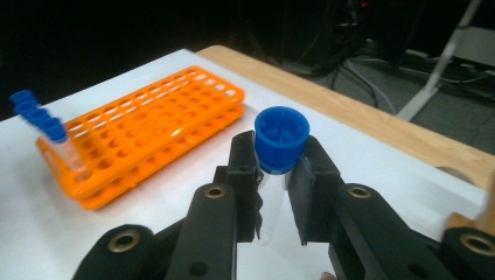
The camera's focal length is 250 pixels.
1. Can I get the width of the blue cap at (51, 127)?
around 2.2 cm
2. From the image, estimate how long the orange rack at (130, 137) really is.
around 24.0 cm
3. Find the distance between the blue cap at (51, 127) and the camera.
around 21.3 cm
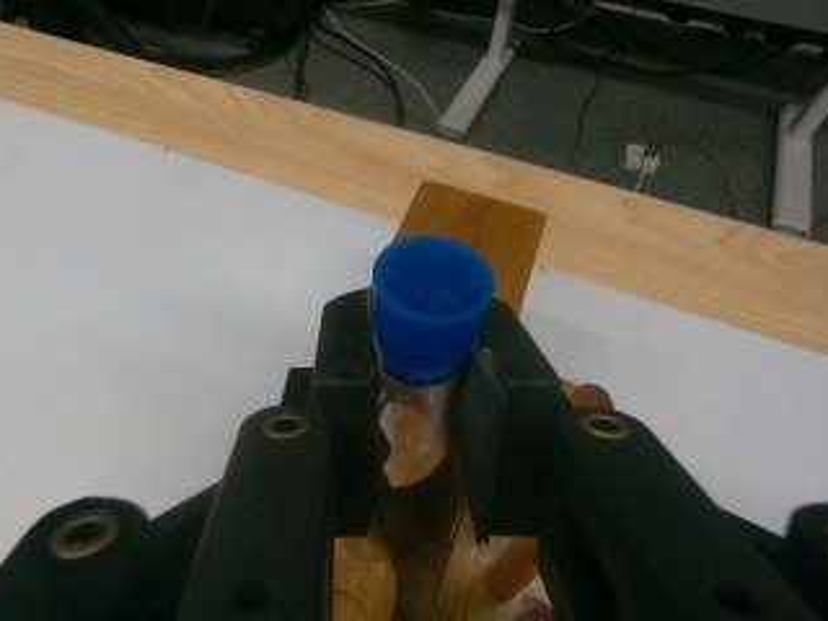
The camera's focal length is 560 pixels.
4. Find the distance between the blue cap at (430, 272) and the camera.
around 8.3 cm
